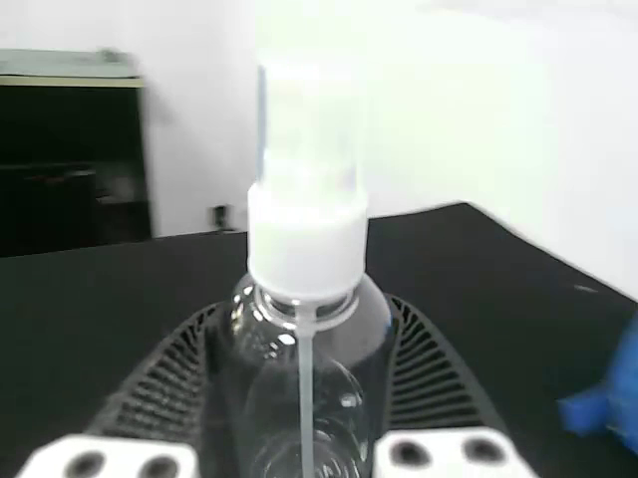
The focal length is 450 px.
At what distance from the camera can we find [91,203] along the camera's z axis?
4.597 feet

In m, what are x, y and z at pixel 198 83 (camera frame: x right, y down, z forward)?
(-0.357, -0.474, 1.421)

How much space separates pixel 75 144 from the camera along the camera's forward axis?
1.332m

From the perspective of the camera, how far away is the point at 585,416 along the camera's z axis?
0.936 ft

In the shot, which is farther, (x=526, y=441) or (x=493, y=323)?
(x=493, y=323)

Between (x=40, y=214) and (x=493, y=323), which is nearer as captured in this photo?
(x=493, y=323)

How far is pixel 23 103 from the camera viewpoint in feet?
4.025

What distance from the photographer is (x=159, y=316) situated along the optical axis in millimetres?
338

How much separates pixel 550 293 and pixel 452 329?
13.4 cm

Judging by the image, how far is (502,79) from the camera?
0.550 meters

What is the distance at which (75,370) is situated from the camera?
0.289m

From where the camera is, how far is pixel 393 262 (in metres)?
0.456

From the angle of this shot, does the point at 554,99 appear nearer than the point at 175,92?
Yes

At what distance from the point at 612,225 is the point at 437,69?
0.312 m

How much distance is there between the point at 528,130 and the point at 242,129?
885 millimetres

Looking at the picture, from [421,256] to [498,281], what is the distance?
0.078m

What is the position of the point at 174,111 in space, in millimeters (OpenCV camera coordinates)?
(-470, -420, 1546)
